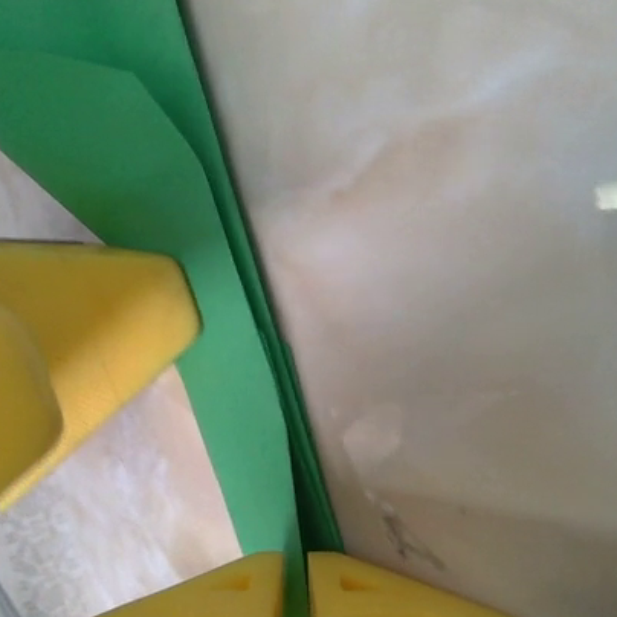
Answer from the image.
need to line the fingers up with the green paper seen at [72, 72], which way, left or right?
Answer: left
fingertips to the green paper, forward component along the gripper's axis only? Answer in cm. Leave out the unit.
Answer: 3.5
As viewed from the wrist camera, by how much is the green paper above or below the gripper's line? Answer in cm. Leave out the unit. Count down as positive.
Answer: -7.1
